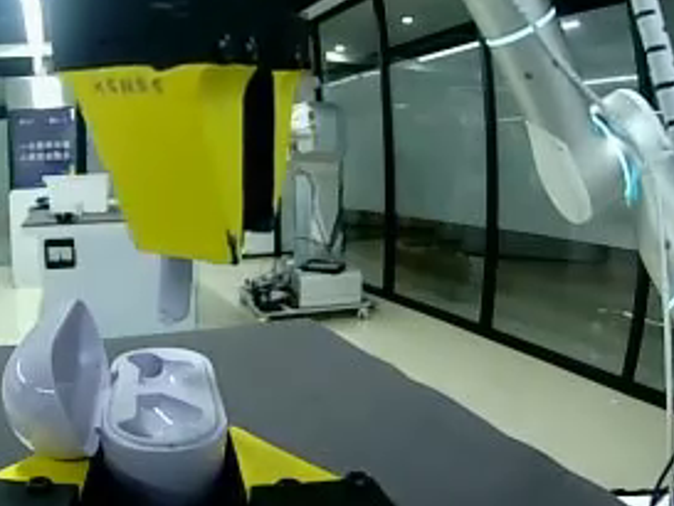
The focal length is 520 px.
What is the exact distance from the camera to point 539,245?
276.2 cm

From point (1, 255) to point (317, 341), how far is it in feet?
15.210

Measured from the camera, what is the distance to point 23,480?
0.074 meters

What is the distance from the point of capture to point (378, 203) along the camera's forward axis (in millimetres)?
3936

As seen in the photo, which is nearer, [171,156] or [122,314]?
[171,156]

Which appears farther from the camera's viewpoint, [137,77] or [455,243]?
[455,243]

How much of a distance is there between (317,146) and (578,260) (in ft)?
5.819

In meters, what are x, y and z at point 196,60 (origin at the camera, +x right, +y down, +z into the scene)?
(-0.017, -0.025, 0.061)

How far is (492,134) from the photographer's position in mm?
2968

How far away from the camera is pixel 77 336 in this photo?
0.311ft

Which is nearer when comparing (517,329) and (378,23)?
(517,329)

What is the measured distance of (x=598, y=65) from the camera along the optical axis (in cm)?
241.2

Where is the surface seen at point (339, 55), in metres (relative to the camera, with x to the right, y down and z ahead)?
(0.085, -1.642, 4.185)

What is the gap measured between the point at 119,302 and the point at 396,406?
7.417 ft

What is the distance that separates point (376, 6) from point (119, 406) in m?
3.959

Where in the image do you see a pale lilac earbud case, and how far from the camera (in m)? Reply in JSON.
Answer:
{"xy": [169, 465], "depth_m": 0.091}

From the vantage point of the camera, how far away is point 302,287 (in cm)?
310.3

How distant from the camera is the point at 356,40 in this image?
3962 millimetres
